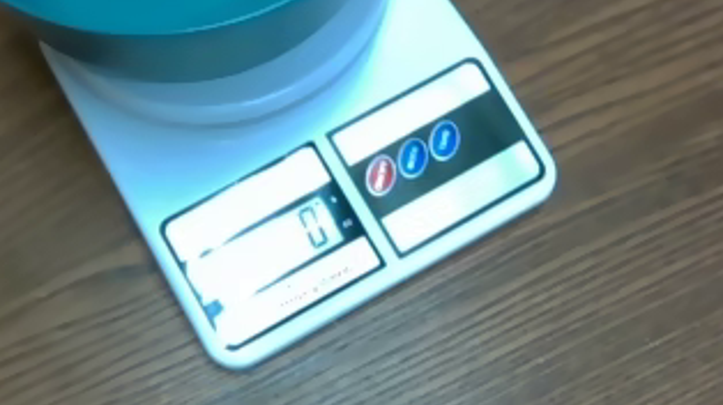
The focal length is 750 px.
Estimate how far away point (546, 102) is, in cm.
31.0
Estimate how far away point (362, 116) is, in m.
0.29
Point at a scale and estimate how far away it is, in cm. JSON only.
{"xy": [311, 173], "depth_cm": 28.3}
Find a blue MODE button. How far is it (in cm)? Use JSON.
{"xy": [445, 134], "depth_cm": 28.7}
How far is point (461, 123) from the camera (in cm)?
28.8
